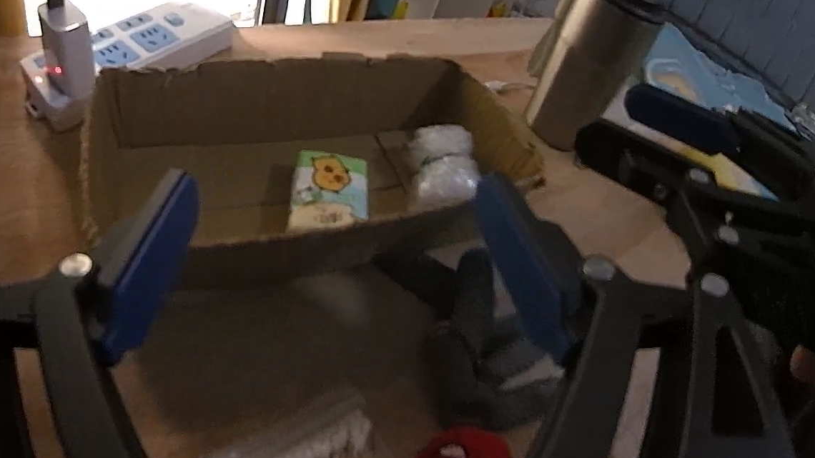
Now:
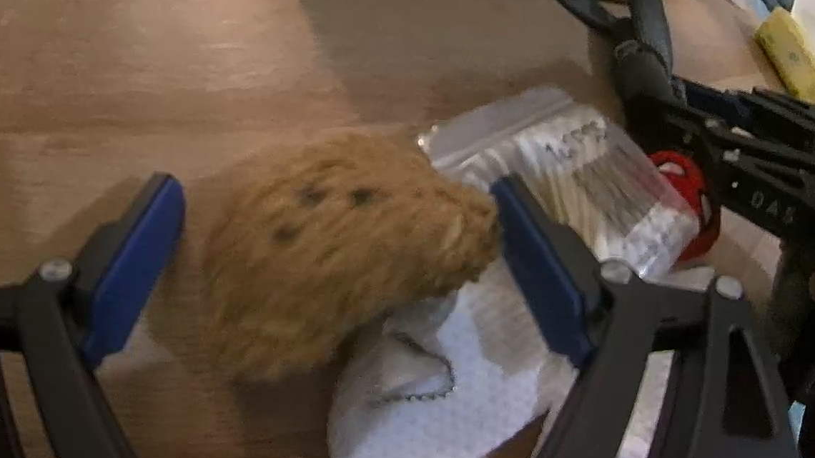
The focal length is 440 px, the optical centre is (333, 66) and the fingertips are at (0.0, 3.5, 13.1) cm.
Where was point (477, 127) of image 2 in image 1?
[252, 449]
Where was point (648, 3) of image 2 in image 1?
[471, 273]
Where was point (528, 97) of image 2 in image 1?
[316, 405]
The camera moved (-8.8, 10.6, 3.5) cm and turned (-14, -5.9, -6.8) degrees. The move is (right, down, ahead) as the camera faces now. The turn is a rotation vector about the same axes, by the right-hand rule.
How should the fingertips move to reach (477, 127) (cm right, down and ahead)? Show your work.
Same point in image 1: (252, 449)
Lens distortion: too large to triangulate
Depth: about 13.5 cm
Right of the camera: about 4.6 cm
Down from the camera: about 2.0 cm
Offset = (right, down, depth) - fingertips = (4.6, 2.0, 13.5) - (0.0, 3.5, 13.1) = (4.6, -1.5, 0.4) cm
Between the fingers? maybe
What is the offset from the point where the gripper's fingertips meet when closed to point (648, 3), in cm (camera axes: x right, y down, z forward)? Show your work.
Same point in image 1: (471, 273)
Lens distortion: too large to triangulate
Depth: about 20.7 cm
Right of the camera: about 18.5 cm
Down from the camera: about -3.7 cm
Offset = (right, down, depth) - fingertips = (18.5, -3.7, 20.7) - (0.0, 3.5, 13.1) = (18.5, -7.2, 7.6) cm
Between the fingers? no
